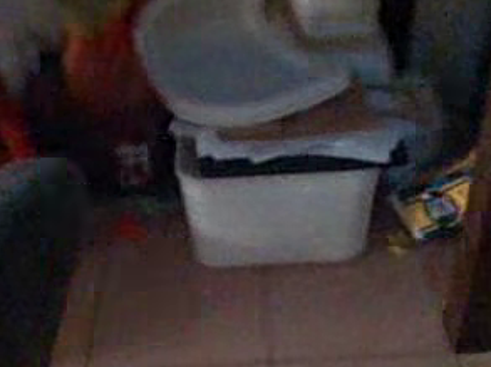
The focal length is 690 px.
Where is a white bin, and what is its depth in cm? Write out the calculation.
Pixel: (275, 217)
Edge pixels: (184, 204), (367, 225)
Apparent size = sqrt((367 - 184)^2 + (225 - 204)^2) = 184 px
Real size: about 29.1 cm
Depth = focal length * real size / apparent size = 690 * 29.1 / 184 = 109.1 cm
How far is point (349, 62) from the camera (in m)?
1.125
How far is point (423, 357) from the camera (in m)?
0.991
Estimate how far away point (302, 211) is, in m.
1.058
